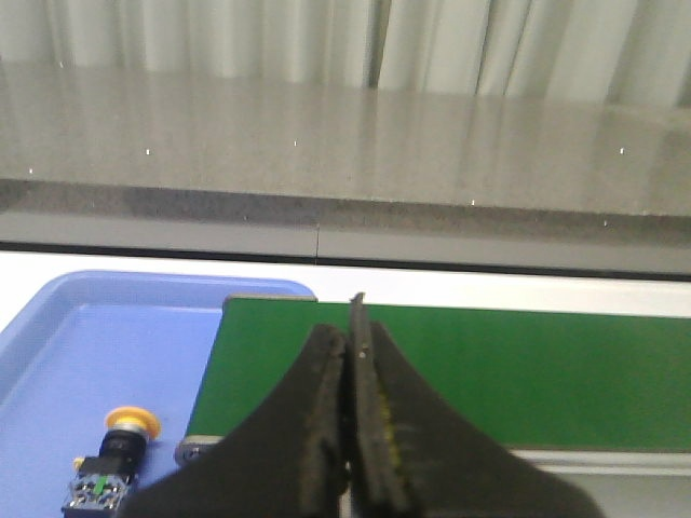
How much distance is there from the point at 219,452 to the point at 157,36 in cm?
108.4

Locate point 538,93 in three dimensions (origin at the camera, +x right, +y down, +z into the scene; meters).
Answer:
(0.399, -0.300, 1.115)

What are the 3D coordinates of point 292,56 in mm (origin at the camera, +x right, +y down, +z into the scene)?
(-105, -350, 1033)

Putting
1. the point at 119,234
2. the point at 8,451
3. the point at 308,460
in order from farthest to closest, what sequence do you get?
the point at 119,234
the point at 8,451
the point at 308,460

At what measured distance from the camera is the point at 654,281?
0.67 m

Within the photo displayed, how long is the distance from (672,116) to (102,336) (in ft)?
3.70

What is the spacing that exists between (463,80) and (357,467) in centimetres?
107.6

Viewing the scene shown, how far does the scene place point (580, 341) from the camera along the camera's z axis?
432 millimetres

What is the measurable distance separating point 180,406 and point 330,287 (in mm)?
217

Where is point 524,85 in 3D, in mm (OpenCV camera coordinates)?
(366, -313, 1103)

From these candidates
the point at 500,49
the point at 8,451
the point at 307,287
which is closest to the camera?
the point at 8,451

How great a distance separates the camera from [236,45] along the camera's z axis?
1.02 metres

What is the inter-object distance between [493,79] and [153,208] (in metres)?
0.77

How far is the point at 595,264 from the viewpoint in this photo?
0.65 m

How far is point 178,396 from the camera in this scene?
432 mm

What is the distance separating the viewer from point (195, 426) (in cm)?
32.8

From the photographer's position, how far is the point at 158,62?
1.04 metres

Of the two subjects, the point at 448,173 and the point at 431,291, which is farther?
the point at 448,173

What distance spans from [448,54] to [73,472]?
93.0 centimetres

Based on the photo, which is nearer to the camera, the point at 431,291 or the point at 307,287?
the point at 307,287

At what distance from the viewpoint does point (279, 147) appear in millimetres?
714

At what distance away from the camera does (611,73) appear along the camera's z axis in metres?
1.09
